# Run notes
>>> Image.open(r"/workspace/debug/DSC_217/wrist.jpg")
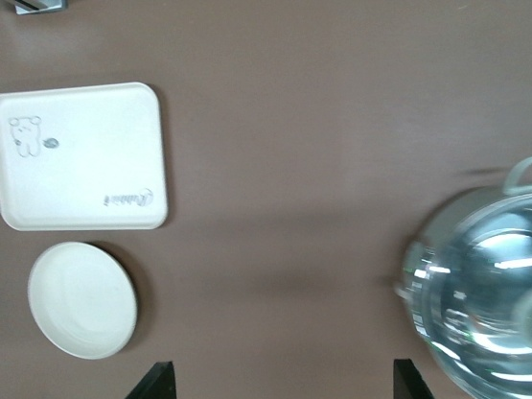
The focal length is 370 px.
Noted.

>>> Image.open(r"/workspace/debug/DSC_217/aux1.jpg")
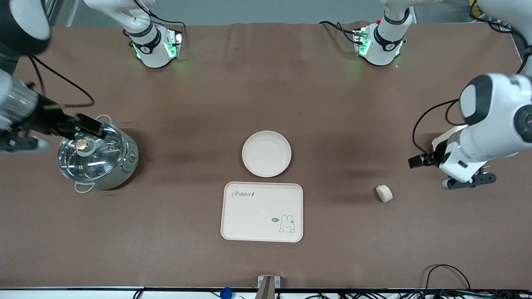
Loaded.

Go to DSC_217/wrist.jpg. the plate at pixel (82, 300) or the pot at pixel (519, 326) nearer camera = the pot
